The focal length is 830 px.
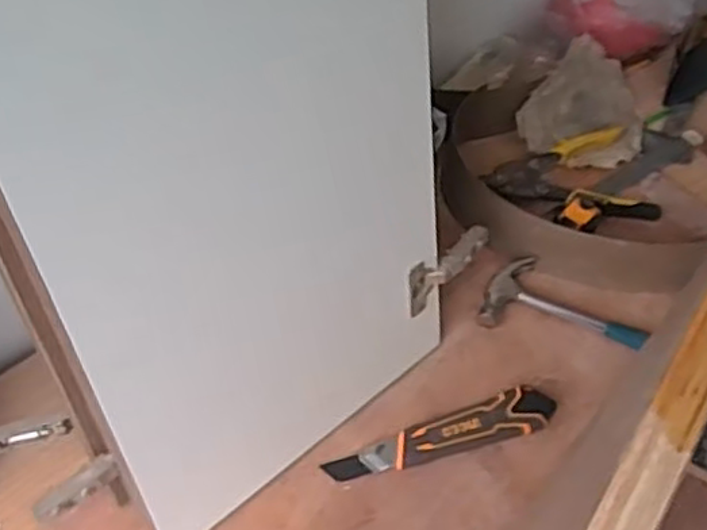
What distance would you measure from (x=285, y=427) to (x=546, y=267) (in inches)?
13.96

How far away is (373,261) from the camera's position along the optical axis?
2.474ft

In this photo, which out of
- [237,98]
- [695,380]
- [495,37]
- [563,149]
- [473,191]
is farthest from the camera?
[495,37]

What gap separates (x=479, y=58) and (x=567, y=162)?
0.206m

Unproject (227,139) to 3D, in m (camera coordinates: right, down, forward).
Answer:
(-0.102, -0.101, 0.670)

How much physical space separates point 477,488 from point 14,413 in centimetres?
45.8

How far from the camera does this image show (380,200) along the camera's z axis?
0.724 metres

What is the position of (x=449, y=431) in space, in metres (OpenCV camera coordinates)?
(0.090, 0.157, 0.791)

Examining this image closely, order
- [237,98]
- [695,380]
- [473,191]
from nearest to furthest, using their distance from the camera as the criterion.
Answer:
[695,380] → [237,98] → [473,191]

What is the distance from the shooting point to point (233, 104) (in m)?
0.661

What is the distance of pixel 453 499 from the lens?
77.6 cm

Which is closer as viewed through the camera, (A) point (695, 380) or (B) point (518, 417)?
(A) point (695, 380)

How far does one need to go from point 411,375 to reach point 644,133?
1.650 feet

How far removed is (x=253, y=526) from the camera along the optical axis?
0.742 metres

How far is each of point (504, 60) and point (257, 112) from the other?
0.579 meters

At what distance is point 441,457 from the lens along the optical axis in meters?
0.793

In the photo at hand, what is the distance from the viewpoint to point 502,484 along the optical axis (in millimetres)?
793

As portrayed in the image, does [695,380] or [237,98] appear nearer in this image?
[695,380]

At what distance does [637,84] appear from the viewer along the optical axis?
1173mm

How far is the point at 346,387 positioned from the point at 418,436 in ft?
0.269

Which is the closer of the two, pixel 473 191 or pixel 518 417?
pixel 518 417

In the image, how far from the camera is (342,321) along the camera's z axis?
77.2 cm

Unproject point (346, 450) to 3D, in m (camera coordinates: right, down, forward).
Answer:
(-0.007, 0.176, 0.792)
